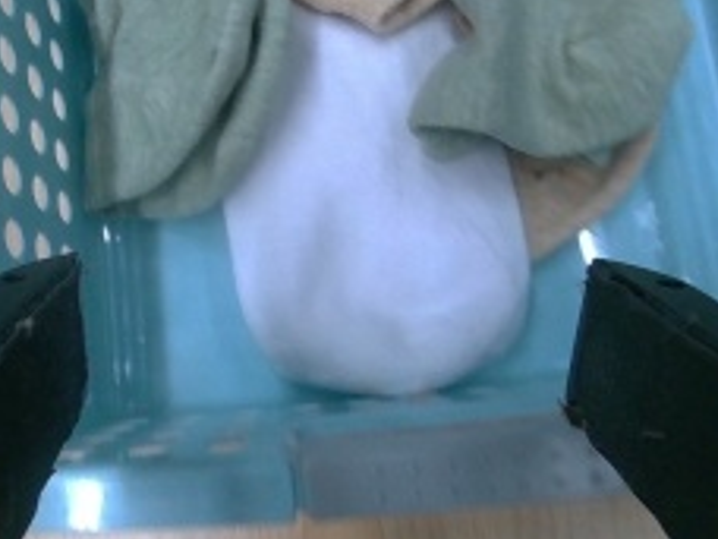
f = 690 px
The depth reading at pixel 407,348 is 18.0cm.
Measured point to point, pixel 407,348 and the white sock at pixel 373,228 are 3.2cm apart.
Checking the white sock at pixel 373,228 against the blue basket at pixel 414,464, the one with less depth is the blue basket.
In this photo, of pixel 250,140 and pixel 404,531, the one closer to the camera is pixel 250,140.
